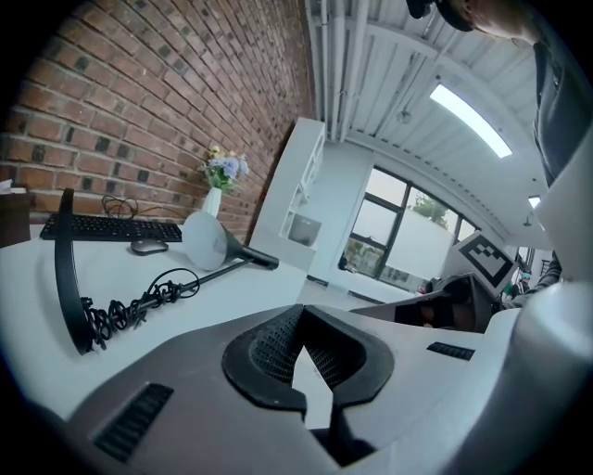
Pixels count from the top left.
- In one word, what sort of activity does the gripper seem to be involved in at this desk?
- Tidying
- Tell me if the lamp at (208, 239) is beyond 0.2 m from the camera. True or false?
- True.
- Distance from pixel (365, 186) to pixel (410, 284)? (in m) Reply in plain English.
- About 2.31 m, straight-line.
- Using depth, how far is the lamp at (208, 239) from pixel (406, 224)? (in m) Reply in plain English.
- Roughly 3.21 m.
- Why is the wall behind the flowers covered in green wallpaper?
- The wall behind the flowers isn't papered in green; it's bare reddish-brown brick.
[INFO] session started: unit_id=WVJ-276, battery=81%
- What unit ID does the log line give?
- The log line gives the unit ID as WVJ-276.
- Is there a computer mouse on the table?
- Yes, there is.
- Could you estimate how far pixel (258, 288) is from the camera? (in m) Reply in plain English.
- Pixel (258, 288) sits about 0.34 m away.
